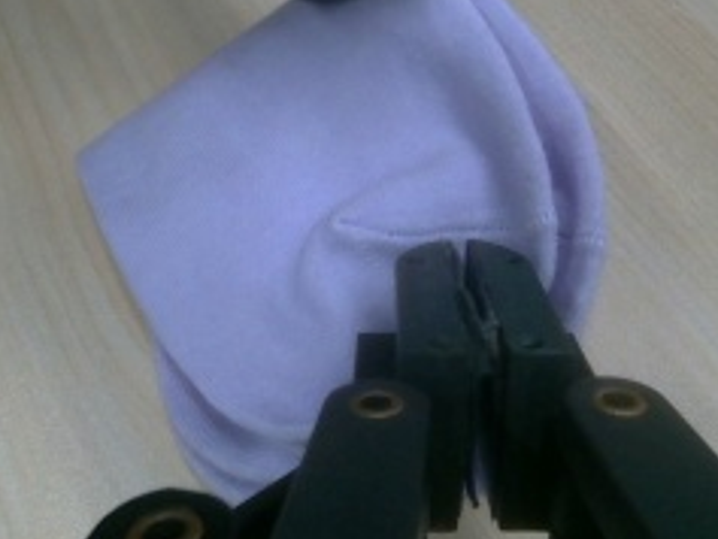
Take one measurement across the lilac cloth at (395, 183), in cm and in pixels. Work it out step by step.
Real size ~ 7.9 cm
Opposite edges: (143, 314), (574, 91)
Size in pixels = sqrt((574 - 143)**2 + (314 - 91)**2) = 485 px
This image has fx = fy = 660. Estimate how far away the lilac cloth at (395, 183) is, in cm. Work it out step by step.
Depth = focal length * real size / size in pixels = 660 * 7.9 / 485 = 10.8 cm
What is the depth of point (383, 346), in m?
0.081
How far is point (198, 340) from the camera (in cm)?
10.5
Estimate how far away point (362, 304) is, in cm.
9.9
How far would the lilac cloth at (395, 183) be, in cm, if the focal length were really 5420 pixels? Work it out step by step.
Depth = focal length * real size / size in pixels = 5420 * 7.9 / 485 = 88.3 cm
